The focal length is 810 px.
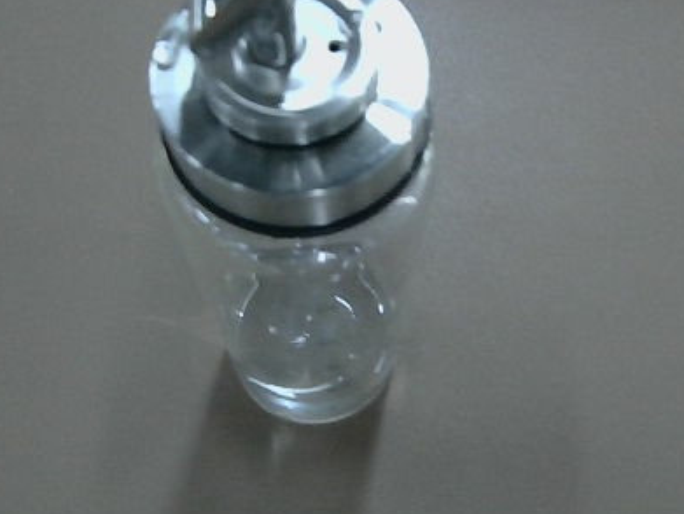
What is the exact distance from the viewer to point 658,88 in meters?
0.34

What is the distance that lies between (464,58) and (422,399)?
5.87 inches

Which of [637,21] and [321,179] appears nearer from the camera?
[321,179]

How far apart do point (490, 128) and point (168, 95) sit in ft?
0.70

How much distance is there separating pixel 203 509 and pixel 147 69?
0.588 ft

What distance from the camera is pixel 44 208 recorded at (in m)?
0.31

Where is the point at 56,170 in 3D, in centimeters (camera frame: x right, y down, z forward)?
(-11.1, -3.4, 32.0)

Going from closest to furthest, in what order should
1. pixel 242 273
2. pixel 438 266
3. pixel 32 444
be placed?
pixel 242 273, pixel 32 444, pixel 438 266

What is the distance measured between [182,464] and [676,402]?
0.18 metres

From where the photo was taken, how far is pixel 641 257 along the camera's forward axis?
31.2 cm

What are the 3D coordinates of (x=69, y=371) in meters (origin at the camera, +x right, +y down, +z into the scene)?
(-0.096, 0.040, 0.290)

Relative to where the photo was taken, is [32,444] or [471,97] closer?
[32,444]

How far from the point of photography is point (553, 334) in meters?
0.30

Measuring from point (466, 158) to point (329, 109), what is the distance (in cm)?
19.7

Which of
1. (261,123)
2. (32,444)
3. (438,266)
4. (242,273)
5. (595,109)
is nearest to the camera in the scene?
(261,123)

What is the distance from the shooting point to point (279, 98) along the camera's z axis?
0.443 ft

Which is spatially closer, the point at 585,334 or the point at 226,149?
the point at 226,149

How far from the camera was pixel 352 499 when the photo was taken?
0.905 feet

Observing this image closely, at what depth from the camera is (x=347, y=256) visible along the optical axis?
0.16 metres

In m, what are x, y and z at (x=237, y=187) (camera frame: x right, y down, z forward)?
(-0.018, -0.012, 0.138)

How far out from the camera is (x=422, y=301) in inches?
11.93

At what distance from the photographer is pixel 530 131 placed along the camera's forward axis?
0.33 m

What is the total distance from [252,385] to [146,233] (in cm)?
7.9
